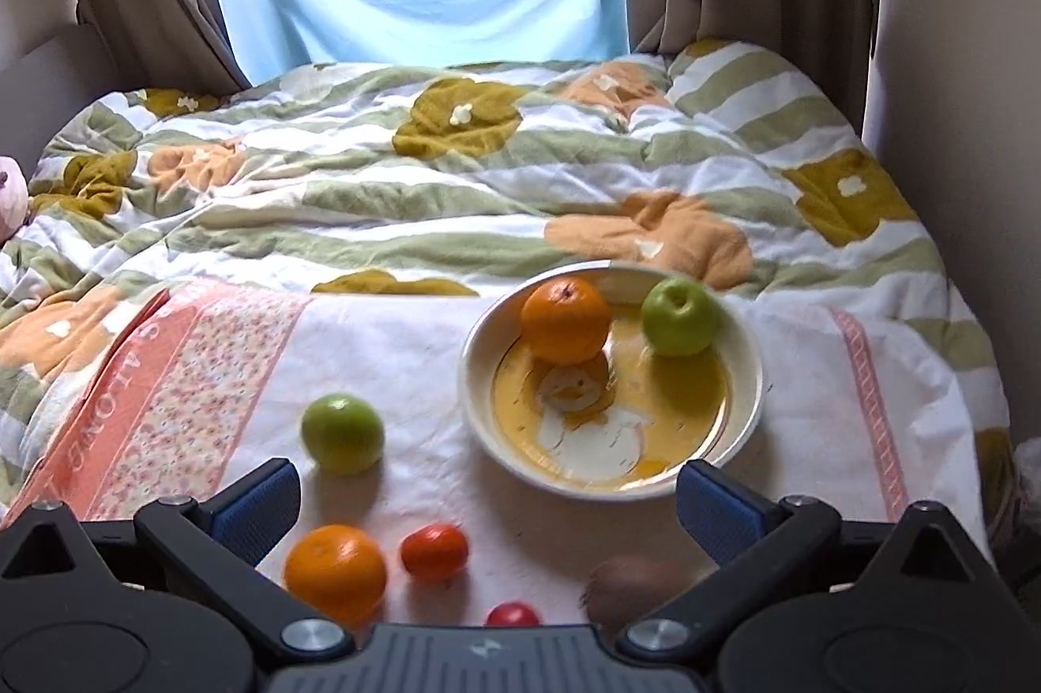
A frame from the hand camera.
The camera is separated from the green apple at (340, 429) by 35.1 cm.
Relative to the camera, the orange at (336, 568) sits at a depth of 28.5 cm.
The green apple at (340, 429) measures 5.2 cm across.
